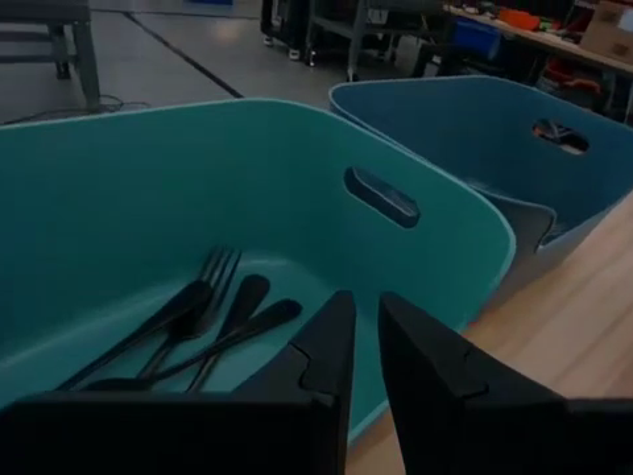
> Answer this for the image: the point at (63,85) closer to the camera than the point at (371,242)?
no
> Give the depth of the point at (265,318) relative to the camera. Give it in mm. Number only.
277
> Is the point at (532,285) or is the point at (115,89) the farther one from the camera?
point at (115,89)
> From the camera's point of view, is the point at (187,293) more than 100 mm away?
yes
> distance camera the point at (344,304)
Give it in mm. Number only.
96
